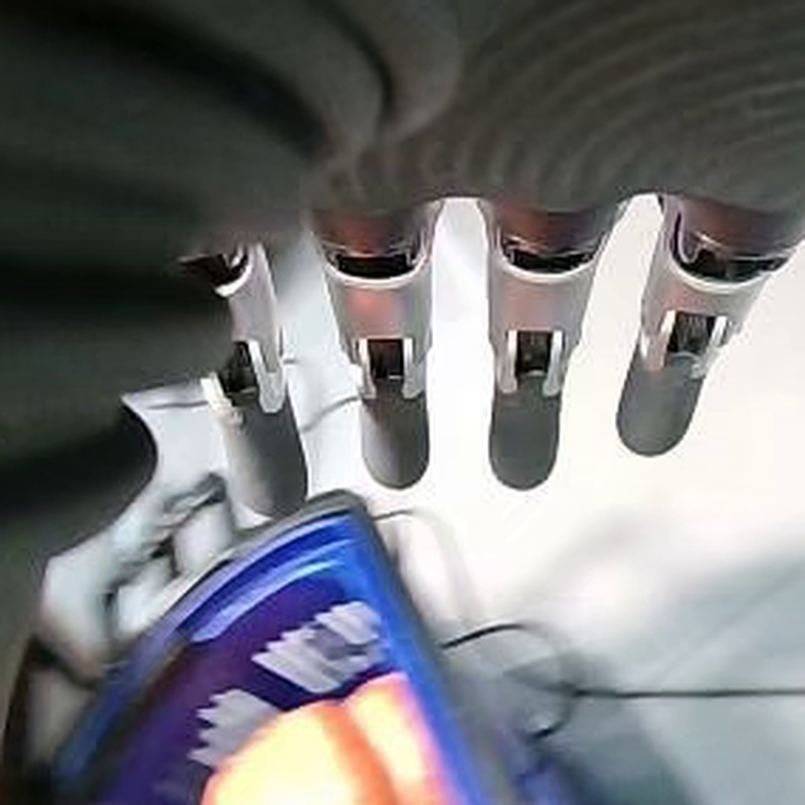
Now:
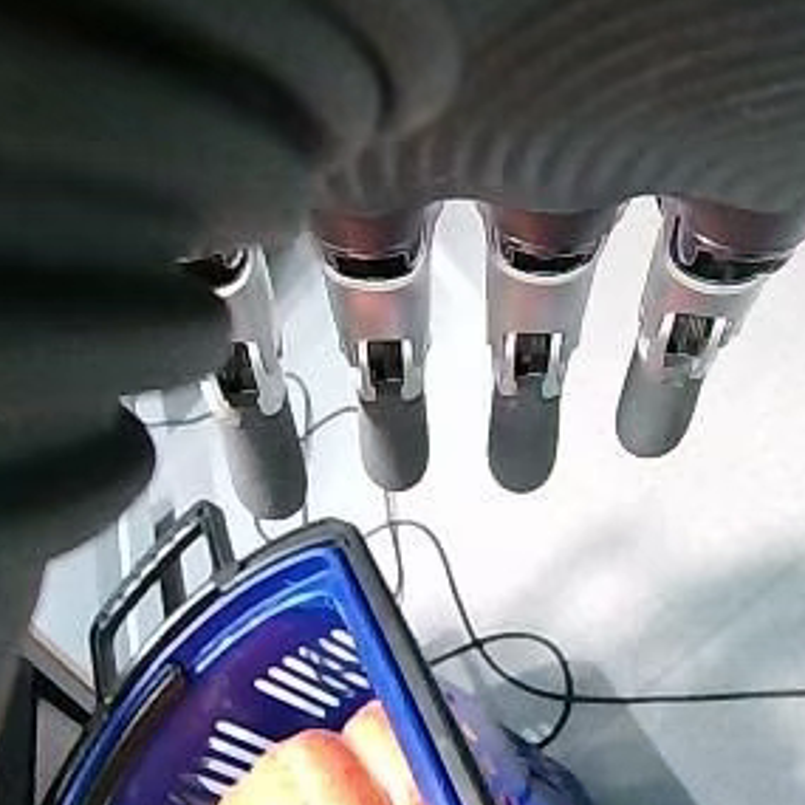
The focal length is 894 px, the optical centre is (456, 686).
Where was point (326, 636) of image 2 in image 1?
[332, 611]
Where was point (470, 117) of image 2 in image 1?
on the gripper
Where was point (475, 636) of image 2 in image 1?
[471, 629]
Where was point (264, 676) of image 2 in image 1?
[270, 649]
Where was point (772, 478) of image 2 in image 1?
[782, 481]
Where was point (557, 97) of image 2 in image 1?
on the gripper
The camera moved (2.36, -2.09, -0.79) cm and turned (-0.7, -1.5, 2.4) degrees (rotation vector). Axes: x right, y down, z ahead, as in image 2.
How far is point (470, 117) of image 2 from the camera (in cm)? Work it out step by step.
Match in image 1: it moves with the camera, so can't triangulate
Depth by eye ≈ 7.4 cm
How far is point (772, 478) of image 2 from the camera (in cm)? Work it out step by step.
Match in image 1: (782, 481)
Lens distortion: small
Corrected for the turn = (782, 481) rotated by (0.7, 1.5, -2.4) degrees = (801, 453)
Parallax in x = 801 − 772 = 29 px
Pixels from centre = 801 − 456 = 345 px
Depth = (focal length × move right − pixels from centre × move ahead) / parallax = (894 × 2.36 − 345 × (-0.79)) / 29 = (2109.84 − (-272.55)) / 29 = 2382.39 / 29 = 82.2 cm
